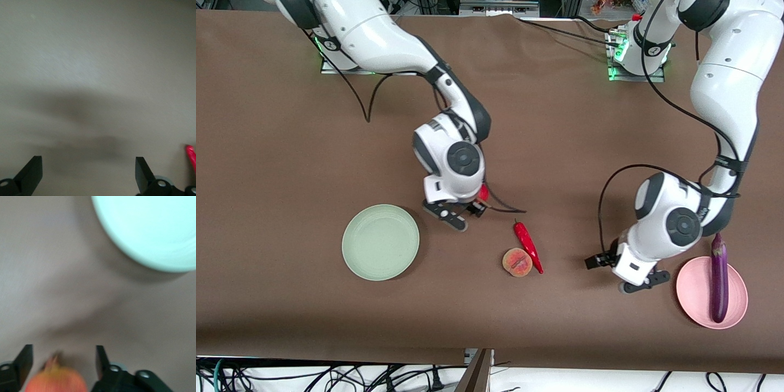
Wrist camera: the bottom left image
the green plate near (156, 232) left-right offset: right 12 cm
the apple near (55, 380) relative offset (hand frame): left 1 cm, down 2 cm and back 2 cm
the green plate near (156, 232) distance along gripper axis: 6 cm
